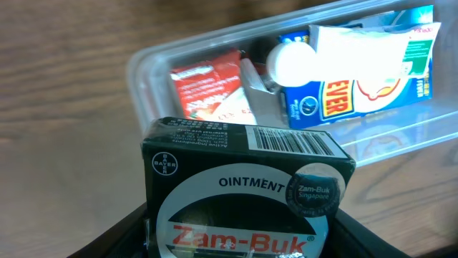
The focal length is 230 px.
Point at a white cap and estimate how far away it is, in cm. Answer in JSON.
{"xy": [291, 64], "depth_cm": 15.1}
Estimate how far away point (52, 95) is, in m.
0.244
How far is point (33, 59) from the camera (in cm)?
23.3
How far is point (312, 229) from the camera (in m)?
0.072
